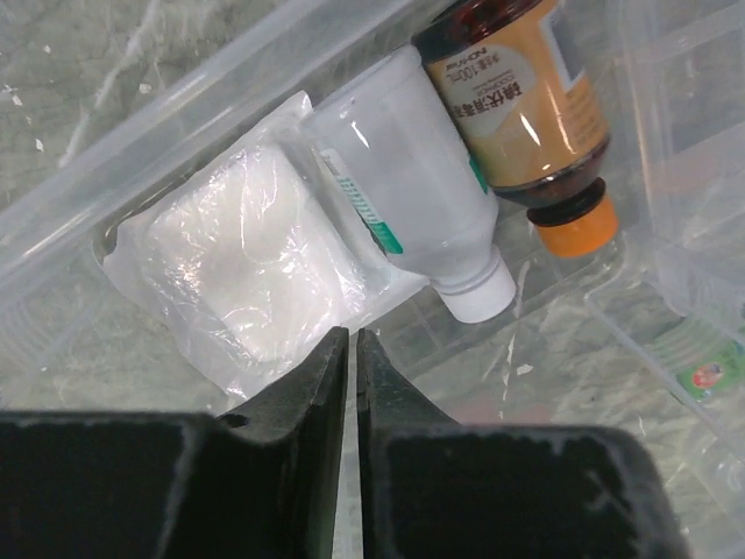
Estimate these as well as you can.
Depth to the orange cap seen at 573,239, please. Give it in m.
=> About 0.168 m.
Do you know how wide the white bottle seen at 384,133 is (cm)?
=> Best guess: 4.1 cm.
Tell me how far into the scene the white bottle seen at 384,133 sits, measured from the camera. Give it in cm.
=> Depth: 14.1 cm.
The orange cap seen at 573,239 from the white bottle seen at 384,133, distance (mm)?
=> 81 mm or so.
